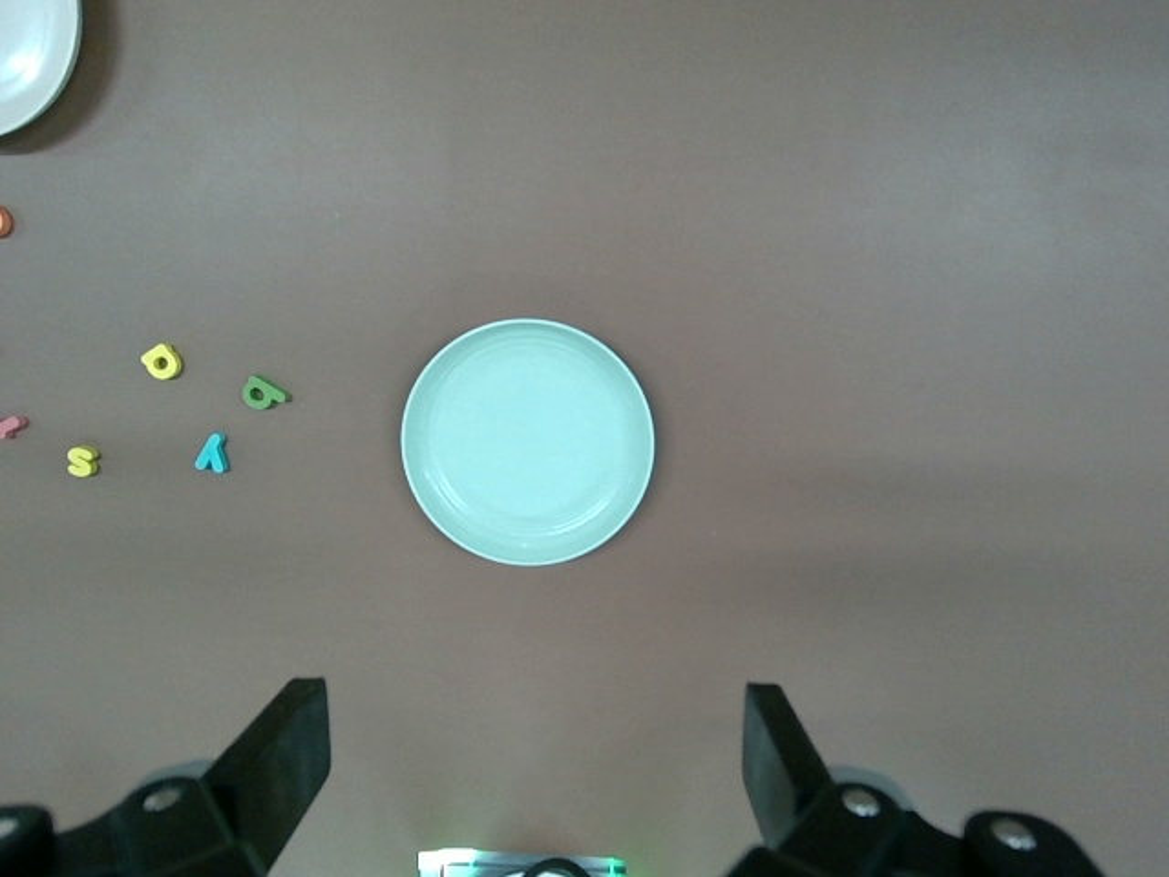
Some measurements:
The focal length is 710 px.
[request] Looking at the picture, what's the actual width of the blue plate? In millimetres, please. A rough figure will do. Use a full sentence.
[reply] Side to side, the width of the blue plate is about 197 mm.
